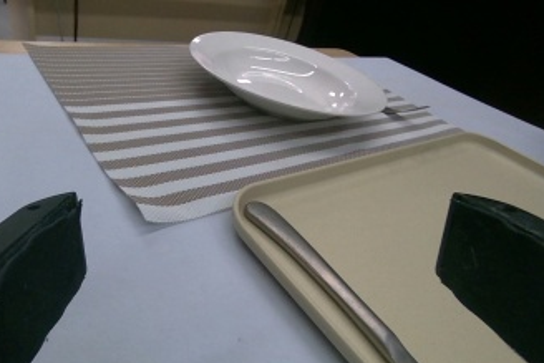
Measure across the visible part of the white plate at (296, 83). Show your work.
Real span ≈ 19.8 cm
Edges: (189, 47), (379, 110)
Span in pixels = √((379 - 189)² + (110 - 47)²) = 200 px
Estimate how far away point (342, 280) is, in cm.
19.0
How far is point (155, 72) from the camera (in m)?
0.386
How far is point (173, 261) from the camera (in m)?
0.189
